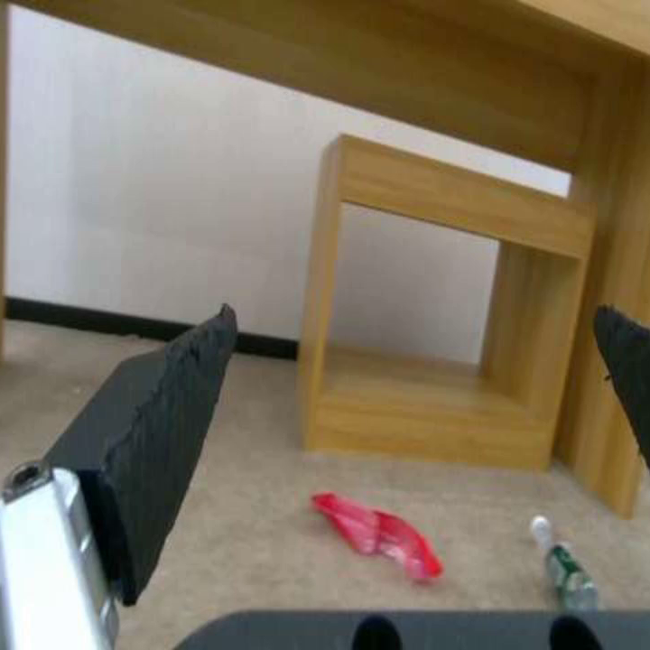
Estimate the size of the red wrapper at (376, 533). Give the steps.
Physical size ≈ 22.4 cm
Edge pixels: (313, 503), (442, 564)
Size in pixels = √((442 − 313)² + (564 − 503)²) = 143 px
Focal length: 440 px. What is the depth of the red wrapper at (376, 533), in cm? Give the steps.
Distance = focal length × physical size / size in pixels = 440 × 22.4 / 143 = 68.9 cm
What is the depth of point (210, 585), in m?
0.561
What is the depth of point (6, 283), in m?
1.141
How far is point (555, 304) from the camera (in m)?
1.054
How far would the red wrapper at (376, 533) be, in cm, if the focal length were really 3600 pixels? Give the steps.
Distance = focal length × physical size / size in pixels = 3600 × 22.4 / 143 = 563.9 cm
